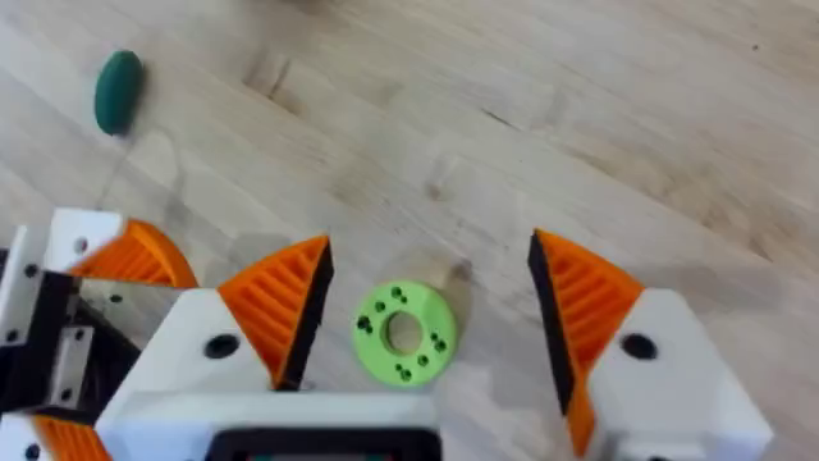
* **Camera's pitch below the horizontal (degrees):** 74
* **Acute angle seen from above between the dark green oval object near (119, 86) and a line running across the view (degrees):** 79
